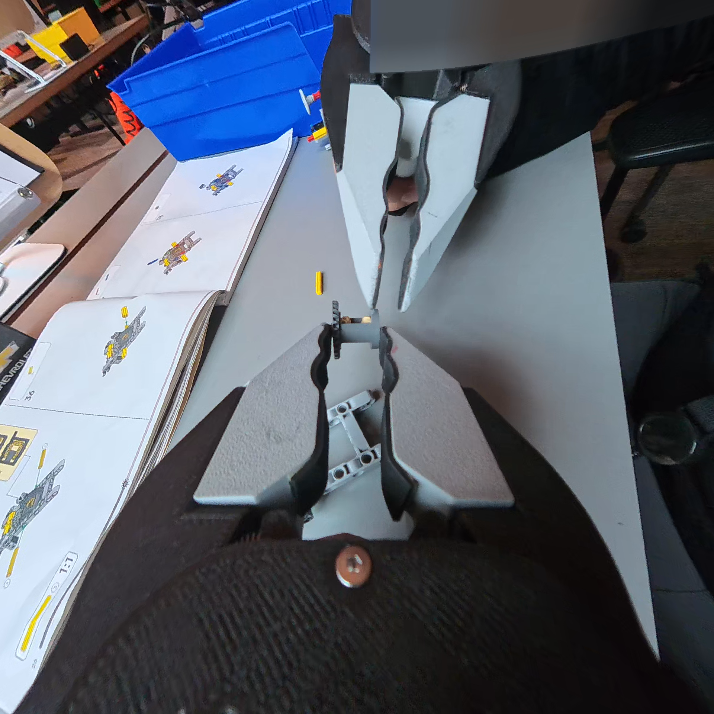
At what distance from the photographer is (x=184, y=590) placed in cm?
4.7

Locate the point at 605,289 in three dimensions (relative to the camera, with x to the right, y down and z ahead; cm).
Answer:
(14.6, -3.9, 17.5)

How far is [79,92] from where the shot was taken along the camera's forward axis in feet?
4.675

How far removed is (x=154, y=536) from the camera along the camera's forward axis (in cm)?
5.7

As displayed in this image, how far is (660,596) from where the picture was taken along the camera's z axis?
184mm

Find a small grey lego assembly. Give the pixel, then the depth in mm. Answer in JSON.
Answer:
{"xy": [357, 331], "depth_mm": 139}

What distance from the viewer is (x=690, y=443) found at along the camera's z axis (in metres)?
0.155

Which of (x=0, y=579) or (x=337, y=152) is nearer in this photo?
(x=337, y=152)

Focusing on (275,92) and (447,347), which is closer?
(447,347)

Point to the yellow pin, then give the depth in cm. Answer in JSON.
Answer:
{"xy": [318, 283], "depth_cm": 23.9}

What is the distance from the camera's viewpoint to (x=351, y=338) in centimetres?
13.9

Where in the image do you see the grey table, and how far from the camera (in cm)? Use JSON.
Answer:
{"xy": [502, 347], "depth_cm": 17.5}

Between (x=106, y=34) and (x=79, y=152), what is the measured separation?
2.154 m

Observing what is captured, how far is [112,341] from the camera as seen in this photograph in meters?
0.267

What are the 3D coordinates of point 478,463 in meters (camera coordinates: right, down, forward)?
(0.029, 0.025, 0.071)

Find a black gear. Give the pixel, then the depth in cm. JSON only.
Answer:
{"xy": [335, 328], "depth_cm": 13.6}

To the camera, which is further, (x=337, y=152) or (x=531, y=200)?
(x=531, y=200)

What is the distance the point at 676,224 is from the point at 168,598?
1435 mm

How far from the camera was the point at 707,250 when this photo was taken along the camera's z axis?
87.0cm

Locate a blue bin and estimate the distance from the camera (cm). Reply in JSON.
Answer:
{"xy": [224, 92], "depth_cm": 35.8}

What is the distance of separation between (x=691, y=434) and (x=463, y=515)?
0.177 metres

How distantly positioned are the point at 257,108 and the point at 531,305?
0.401 metres

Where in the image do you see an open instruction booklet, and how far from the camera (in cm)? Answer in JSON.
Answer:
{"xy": [116, 367], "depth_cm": 24.8}
